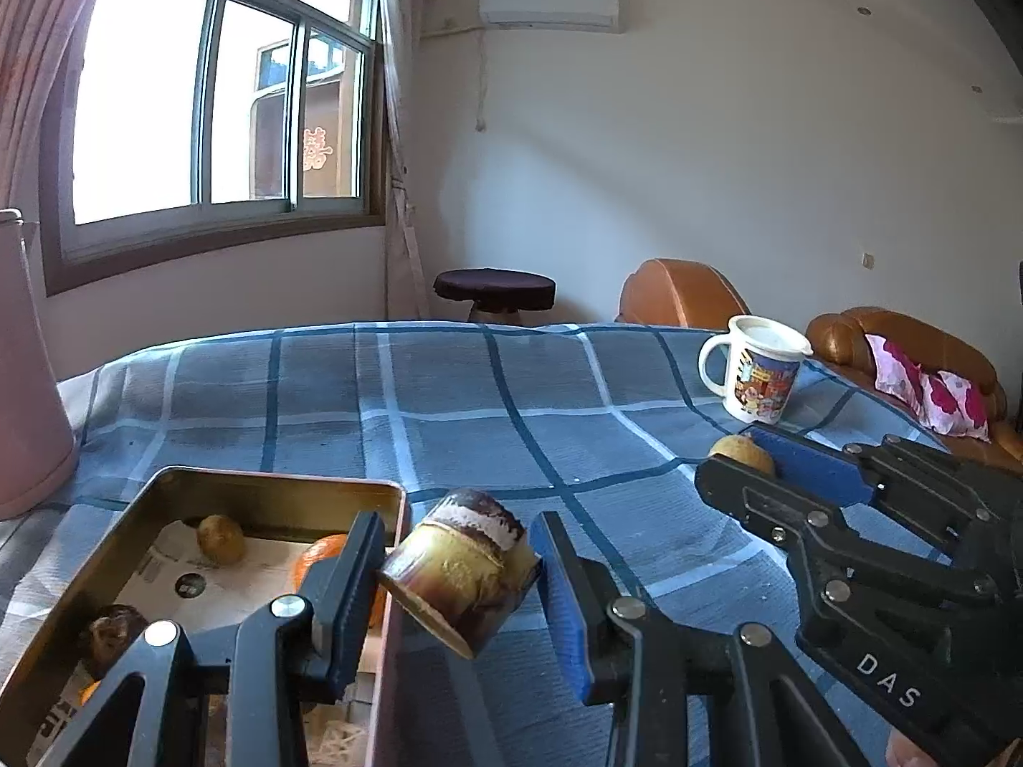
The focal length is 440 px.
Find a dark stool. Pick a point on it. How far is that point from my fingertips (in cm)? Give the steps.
Where the fingertips would meet: at (452, 523), depth ≈ 13.1 cm
Dark stool: at (495, 288), depth ≈ 202.7 cm
Forward = object depth - fingertip depth = 202.7 - 13.1 = 189.6 cm
Right of the fingertips ≈ 19.5 cm
Down from the fingertips ≈ -60.4 cm
Straight-line distance = sqrt(forward^2 + right^2 + down^2) = sqrt(189.6^2 + 19.5^2 + (-60.4)^2) = 199.9 cm
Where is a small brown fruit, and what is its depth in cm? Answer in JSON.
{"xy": [221, 539], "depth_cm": 20.4}
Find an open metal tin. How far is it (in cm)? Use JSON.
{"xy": [278, 485], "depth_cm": 21.9}
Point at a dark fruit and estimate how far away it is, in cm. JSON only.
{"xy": [110, 636], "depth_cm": 12.4}
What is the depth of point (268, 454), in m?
0.315
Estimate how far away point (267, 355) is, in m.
0.381
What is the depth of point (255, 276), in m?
1.435
